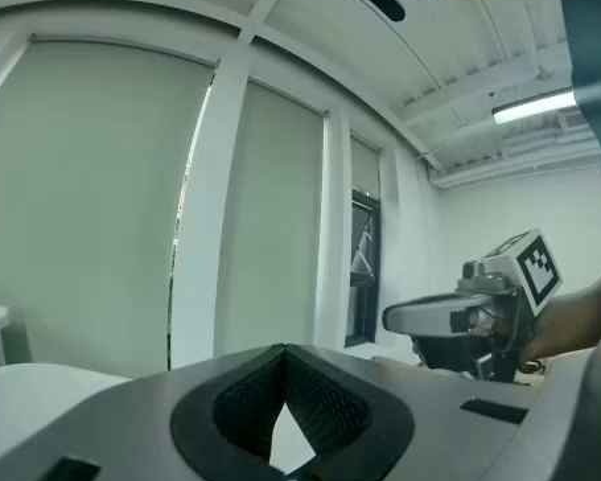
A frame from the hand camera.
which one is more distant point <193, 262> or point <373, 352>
point <373, 352>
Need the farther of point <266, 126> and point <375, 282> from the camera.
point <375, 282>
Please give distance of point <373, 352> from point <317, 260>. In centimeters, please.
about 107 centimetres
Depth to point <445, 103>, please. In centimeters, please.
about 159 centimetres
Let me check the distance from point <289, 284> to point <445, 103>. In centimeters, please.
about 233 centimetres
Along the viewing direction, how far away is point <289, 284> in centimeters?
about 137 centimetres
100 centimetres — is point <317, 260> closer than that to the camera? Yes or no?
no
